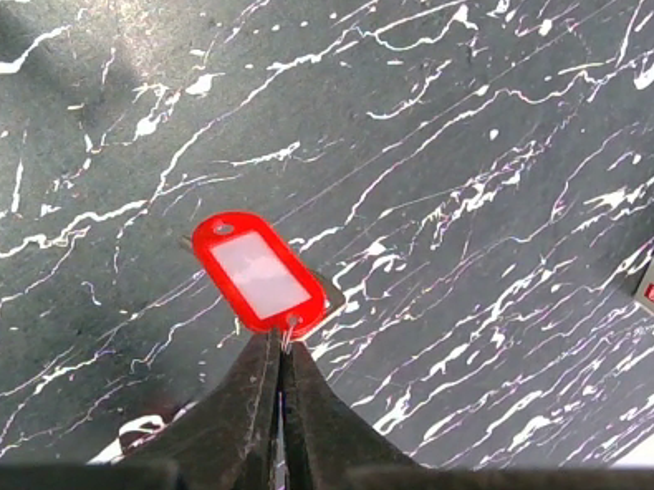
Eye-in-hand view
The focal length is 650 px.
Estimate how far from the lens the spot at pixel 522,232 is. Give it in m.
approximately 0.360 meters

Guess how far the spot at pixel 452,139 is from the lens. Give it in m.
approximately 0.288 meters

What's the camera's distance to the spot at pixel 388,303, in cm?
approximately 33.3 centimeters

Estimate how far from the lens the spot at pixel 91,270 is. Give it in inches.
approximately 9.0 inches

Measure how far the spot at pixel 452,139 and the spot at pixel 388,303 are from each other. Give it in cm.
approximately 9.1 centimeters

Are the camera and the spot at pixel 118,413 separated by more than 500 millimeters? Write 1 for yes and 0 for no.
0

